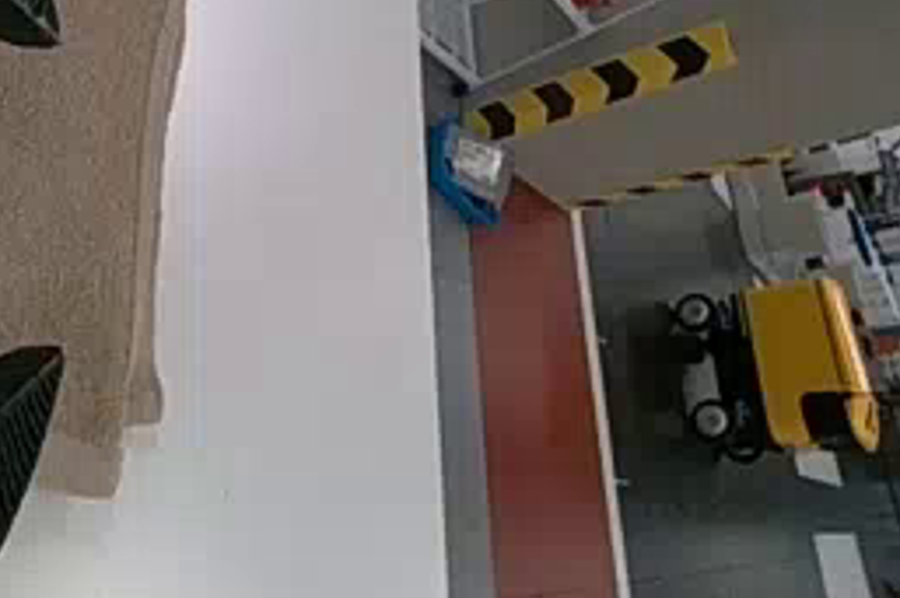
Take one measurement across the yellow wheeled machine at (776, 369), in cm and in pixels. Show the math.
Actual size ~ 72.6 cm
Endpoints: (767, 288), (786, 448)
Size in the image = sqrt((786 - 767)**2 + (448 - 288)**2) = 161 px
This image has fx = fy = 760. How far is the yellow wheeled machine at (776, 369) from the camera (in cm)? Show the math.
Depth = focal length * actual size / size in the image = 760 * 72.6 / 161 = 342.7 cm
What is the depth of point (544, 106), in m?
2.308
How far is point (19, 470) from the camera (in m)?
0.158
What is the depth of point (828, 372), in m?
3.314
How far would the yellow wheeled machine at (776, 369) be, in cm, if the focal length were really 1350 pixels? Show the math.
Depth = focal length * actual size / size in the image = 1350 * 72.6 / 161 = 608.8 cm
